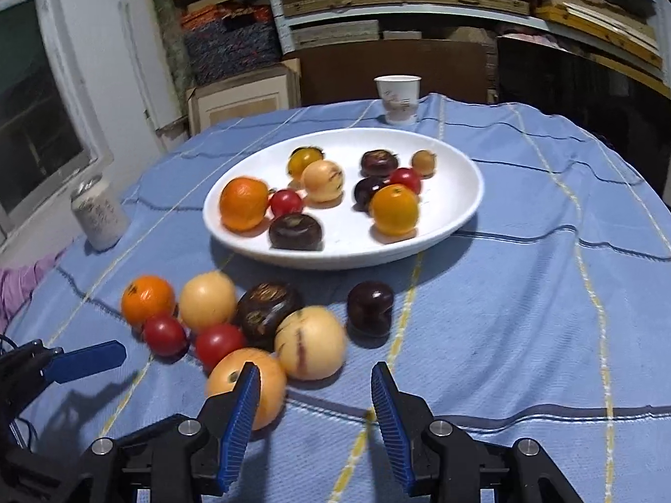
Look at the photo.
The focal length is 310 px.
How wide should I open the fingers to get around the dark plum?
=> 25 millimeters
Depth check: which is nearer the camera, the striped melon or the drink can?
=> The striped melon
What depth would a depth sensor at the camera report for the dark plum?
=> 162 millimeters
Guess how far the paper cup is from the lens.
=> 397 millimeters
